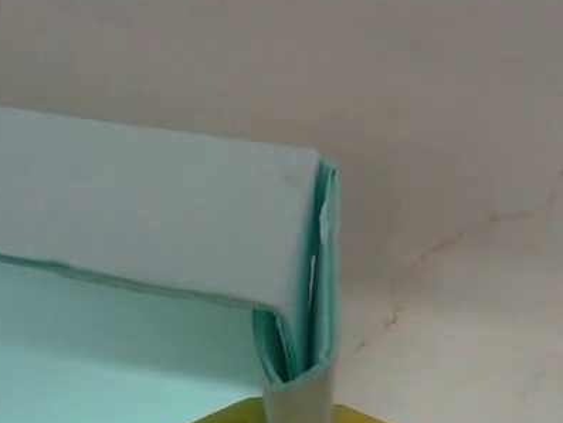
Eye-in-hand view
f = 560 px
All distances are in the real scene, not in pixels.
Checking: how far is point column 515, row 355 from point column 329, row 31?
88 mm
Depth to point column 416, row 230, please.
130 mm
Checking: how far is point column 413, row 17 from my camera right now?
127 mm
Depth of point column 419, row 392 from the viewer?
132 mm
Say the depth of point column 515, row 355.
129 mm
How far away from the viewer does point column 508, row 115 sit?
127 mm
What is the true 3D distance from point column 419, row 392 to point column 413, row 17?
88 mm
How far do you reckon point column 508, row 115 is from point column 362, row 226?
42 mm
